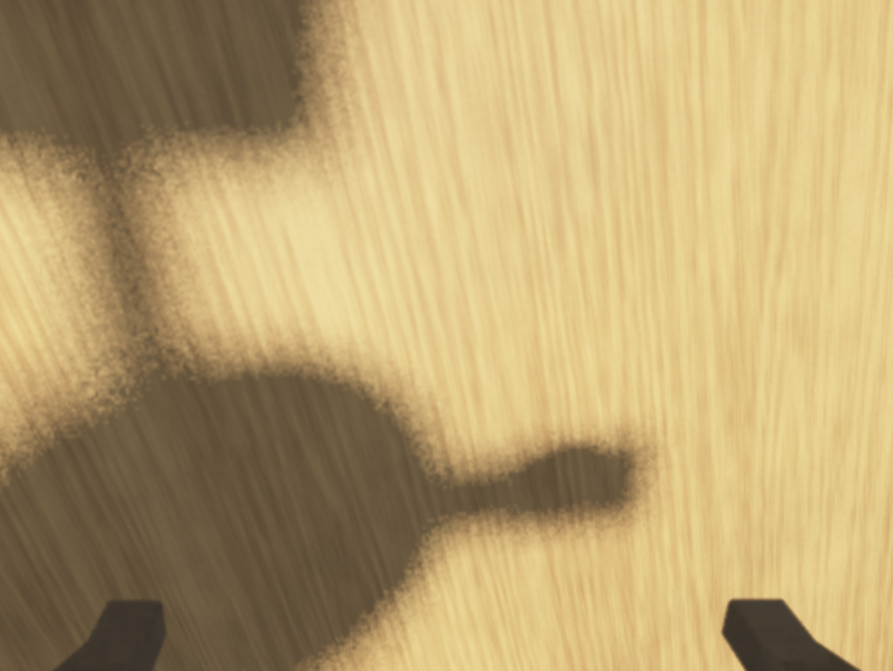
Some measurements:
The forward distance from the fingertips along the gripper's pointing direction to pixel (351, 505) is 5.3 cm.
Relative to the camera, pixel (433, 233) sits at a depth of 14.3 cm.
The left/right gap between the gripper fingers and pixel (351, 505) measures 1.6 cm left.
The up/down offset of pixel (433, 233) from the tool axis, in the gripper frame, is 4.9 cm up.
